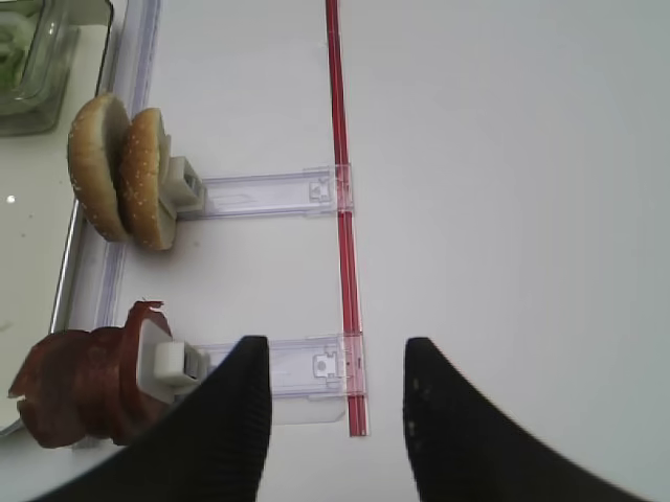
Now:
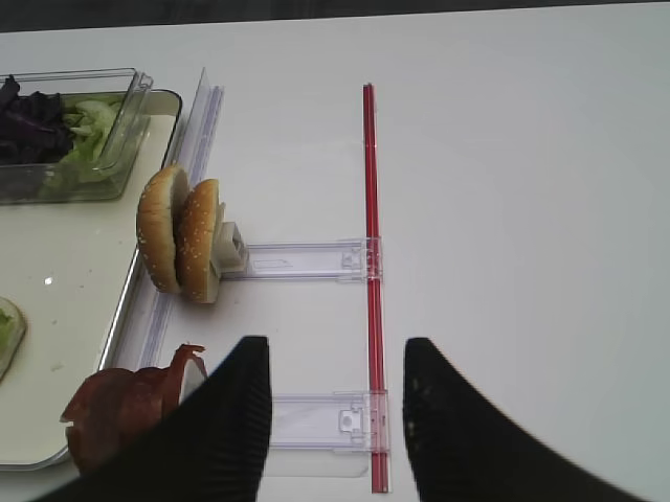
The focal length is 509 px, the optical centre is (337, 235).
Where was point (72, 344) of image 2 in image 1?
[20, 300]
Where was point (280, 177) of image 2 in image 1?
[234, 96]
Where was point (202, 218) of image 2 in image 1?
[143, 157]
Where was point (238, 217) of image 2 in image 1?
[187, 148]
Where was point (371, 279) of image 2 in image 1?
[341, 212]
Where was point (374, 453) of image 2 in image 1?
[350, 396]
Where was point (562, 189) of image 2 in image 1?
[547, 99]
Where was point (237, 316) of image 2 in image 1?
[198, 259]
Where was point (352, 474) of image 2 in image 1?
[328, 419]
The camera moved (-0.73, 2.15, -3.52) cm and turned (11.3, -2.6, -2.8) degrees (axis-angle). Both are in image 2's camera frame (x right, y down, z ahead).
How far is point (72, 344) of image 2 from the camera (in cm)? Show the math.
Match in image 1: (20, 300)
Lens distortion: small
Without the rotation = (20, 300) rotated by (-11.3, 2.6, 2.8) degrees = (33, 387)
Parallax in y = 387 - 344 = 43 px
Pixels from centre = 387 - 235 = 152 px
Depth = (focal length · move down - pixels from centre · move ahead) / parallax = (509 · 2.15 - 152 · (-3.52)) / 43 = (1094.35 - (-535.04)) / 43 = 1629.39 / 43 = 37.9 cm
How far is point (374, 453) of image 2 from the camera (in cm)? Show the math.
Match in image 1: (350, 396)
Lens distortion: small
Without the rotation = (350, 396) rotated by (-11.3, 2.6, 2.8) degrees = (364, 517)
Parallax in y = 517 - 453 = 64 px
Pixels from centre = 517 - 235 = 282 px
Depth = (focal length · move down - pixels from centre · move ahead) / parallax = (509 · 2.15 - 282 · (-3.52)) / 64 = (1094.35 - (-992.64)) / 64 = 2086.99 / 64 = 32.6 cm
